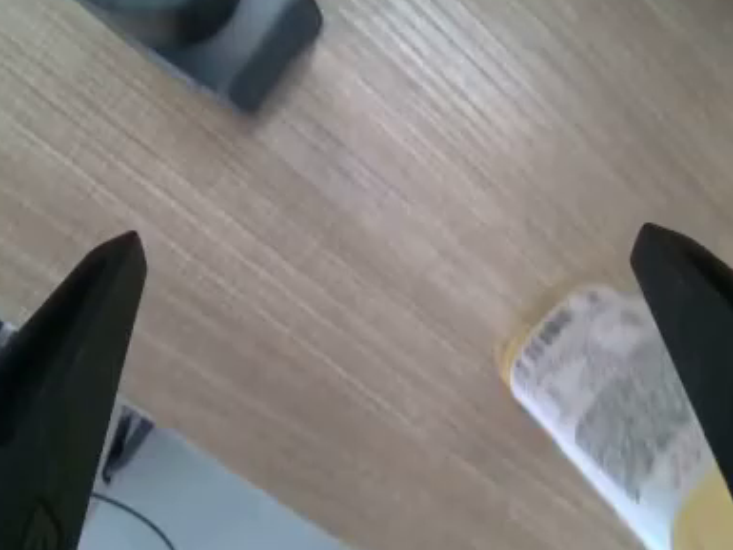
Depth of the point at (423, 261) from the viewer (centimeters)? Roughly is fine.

Roughly 23 centimeters.

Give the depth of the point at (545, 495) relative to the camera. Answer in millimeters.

It's about 262 millimeters away.

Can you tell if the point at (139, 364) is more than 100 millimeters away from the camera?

yes

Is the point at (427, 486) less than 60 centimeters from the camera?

yes

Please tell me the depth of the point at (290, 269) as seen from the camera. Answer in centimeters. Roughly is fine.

It's roughly 23 centimeters from the lens.

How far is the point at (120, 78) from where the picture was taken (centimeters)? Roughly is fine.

Depth: 21 centimeters.

